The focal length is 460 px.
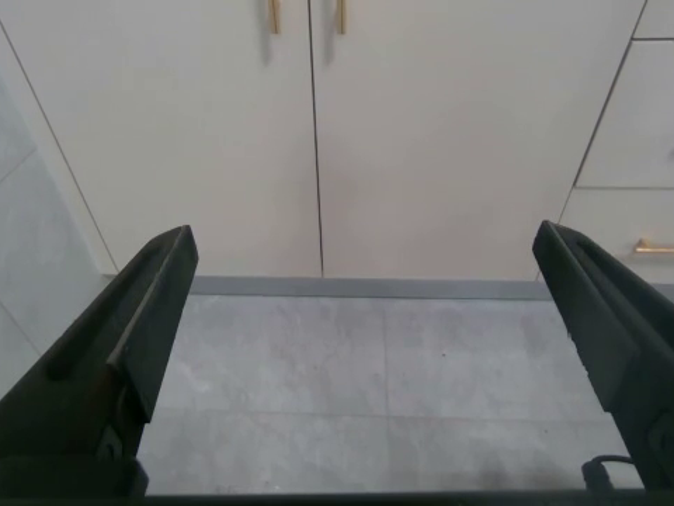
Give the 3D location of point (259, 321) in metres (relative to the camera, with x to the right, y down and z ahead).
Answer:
(-0.162, 0.140, 0.926)

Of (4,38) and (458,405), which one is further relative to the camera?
(458,405)

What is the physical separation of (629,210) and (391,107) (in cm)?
44.9

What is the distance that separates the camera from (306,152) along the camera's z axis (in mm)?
675

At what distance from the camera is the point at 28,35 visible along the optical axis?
22.25 inches

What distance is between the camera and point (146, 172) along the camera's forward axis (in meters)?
0.705

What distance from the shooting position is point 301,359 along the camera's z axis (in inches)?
33.74

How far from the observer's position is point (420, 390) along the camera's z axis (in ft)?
2.642

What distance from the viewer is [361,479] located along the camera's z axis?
68.9 centimetres

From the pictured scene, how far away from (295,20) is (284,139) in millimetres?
166

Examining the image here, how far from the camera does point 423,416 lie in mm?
767

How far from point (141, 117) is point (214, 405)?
49.0cm

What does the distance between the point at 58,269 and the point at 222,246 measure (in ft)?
0.883

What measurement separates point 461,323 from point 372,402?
0.839 ft

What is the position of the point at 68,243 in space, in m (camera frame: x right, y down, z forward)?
(-0.459, -0.016, 0.756)

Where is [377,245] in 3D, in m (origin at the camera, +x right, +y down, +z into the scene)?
(0.071, -0.014, 0.807)

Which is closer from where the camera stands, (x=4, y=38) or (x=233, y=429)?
(x=4, y=38)

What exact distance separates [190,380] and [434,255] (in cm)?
50.5

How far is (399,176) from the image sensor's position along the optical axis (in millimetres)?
703

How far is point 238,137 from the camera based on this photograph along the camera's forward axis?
2.163 feet
